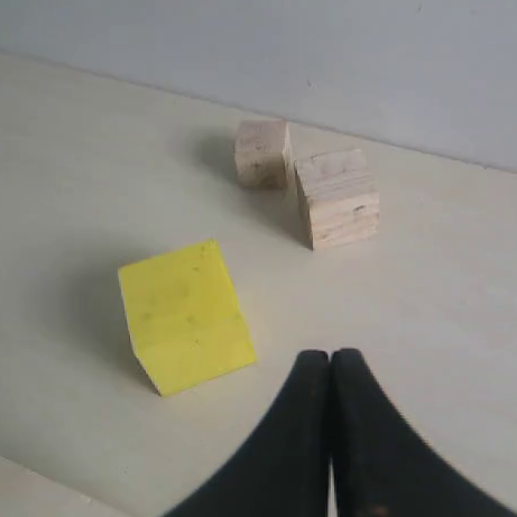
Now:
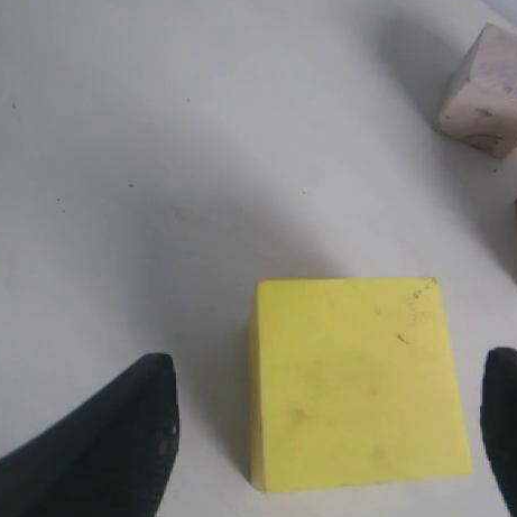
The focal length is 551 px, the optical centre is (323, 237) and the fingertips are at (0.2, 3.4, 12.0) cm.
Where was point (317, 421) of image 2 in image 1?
[157, 315]
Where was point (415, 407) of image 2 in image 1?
[207, 294]
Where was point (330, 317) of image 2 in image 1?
[157, 272]
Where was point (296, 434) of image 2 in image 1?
[146, 324]
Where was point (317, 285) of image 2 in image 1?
[150, 260]
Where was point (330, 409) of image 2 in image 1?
[163, 308]
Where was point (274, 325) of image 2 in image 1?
[128, 283]
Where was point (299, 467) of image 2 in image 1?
[149, 335]
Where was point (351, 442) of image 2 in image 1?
[176, 318]
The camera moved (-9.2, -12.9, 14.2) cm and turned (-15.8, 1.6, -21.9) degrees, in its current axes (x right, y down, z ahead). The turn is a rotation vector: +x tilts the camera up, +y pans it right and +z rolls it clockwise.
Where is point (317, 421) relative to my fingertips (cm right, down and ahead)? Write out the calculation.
Same point in image 1: (157, 315)
Lens distortion: small
Corrected for the turn = (157, 315) rotated by (15.8, -1.6, 21.9) degrees = (149, 93)
Disparity in y = 93 - 421 = -328 px
Pixels from centre = 93 - 237 = -144 px
Depth = (focal length * move down - pixels from centre * move ahead) / disparity = (551 * (-12.9) - (-144) * 14.2) / (-328) = (-7107.9 - (-2044.8)) / (-328) = -5063.1 / (-328) = 15.4 cm
Right of the camera = (x - centre x) * depth / focal length = (317 - 323) * 15.4 / 551 = -0.2 cm
Down from the camera = (y - centre y) * depth / focal length = (421 - 237) * 15.4 / 551 = 5.1 cm
Offset = (right, down, depth) - fingertips = (-0.2, 5.1, 15.4) - (0.2, 3.4, 12.0) = (-0.4, 1.7, 3.4) cm
Between the fingers? no
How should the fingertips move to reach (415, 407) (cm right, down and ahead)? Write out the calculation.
Same point in image 1: (207, 294)
Lens distortion: small
Corrected for the turn = (207, 294) rotated by (15.8, -1.6, 21.9) degrees = (205, 92)
Disparity in y = 92 - 407 = -315 px
Pixels from centre = 92 - 237 = -145 px
Depth = (focal length * move down - pixels from centre * move ahead) / disparity = (551 * (-12.9) - (-145) * 14.2) / (-315) = (-7107.9 - (-2059)) / (-315) = -5048.9 / (-315) = 16.0 cm
Right of the camera = (x - centre x) * depth / focal length = (415 - 323) * 16.0 / 551 = 2.7 cm
Down from the camera = (y - centre y) * depth / focal length = (407 - 237) * 16.0 / 551 = 4.9 cm
Offset = (right, down, depth) - fingertips = (2.7, 4.9, 16.0) - (0.2, 3.4, 12.0) = (2.5, 1.5, 4.0) cm
Between the fingers? no
